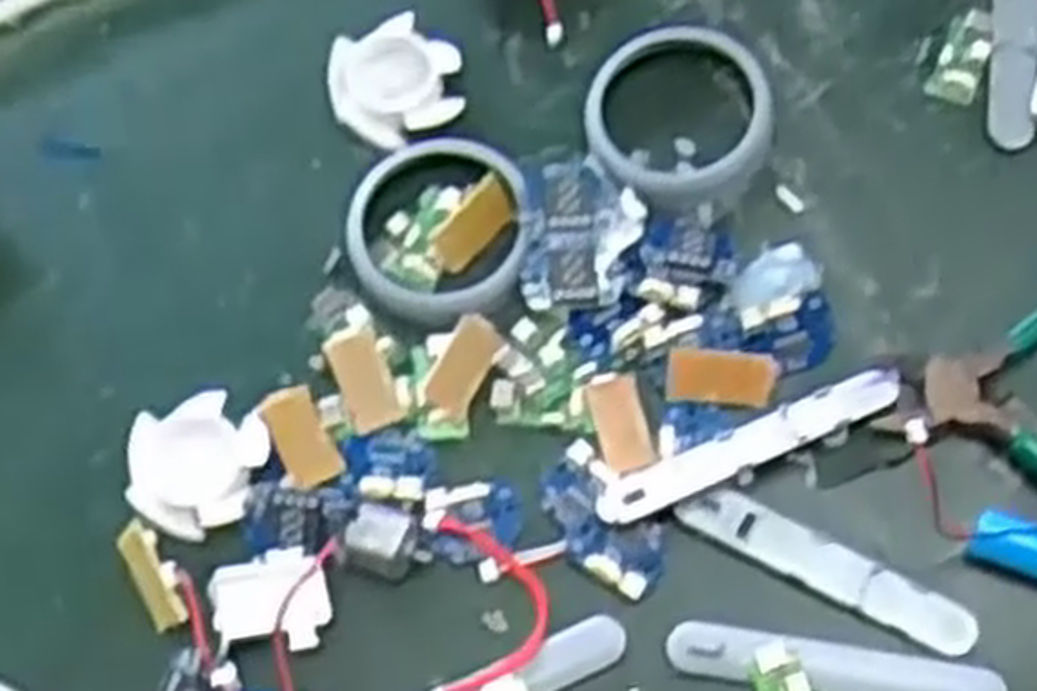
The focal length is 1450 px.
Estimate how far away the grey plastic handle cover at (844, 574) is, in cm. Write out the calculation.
Endpoints: (692, 501), (977, 643)
Real size: about 9.2 cm
Size in the image = sqrt((977 - 692)^2 + (643 - 501)^2) = 318 px
Distance = focal length * real size / size in the image = 1450 * 9.2 / 318 = 41.9 cm
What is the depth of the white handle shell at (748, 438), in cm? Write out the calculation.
Endpoints: (597, 514), (900, 379)
Real size: about 9.8 cm
Size in the image = sqrt((900 - 597)^2 + (514 - 379)^2) = 332 px
Distance = focal length * real size / size in the image = 1450 * 9.8 / 332 = 42.8 cm
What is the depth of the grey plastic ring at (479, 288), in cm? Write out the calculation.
Endpoints: (436, 136), (436, 329)
Real size: about 5.9 cm
Size in the image = 329 - 136 = 193 px
Distance = focal length * real size / size in the image = 1450 * 5.9 / 193 = 44.3 cm
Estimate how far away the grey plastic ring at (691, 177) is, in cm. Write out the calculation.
Endpoints: (583, 116), (775, 116)
Real size: about 6.0 cm
Size in the image = 775 - 583 = 192 px
Distance = focal length * real size / size in the image = 1450 * 6.0 / 192 = 45.3 cm
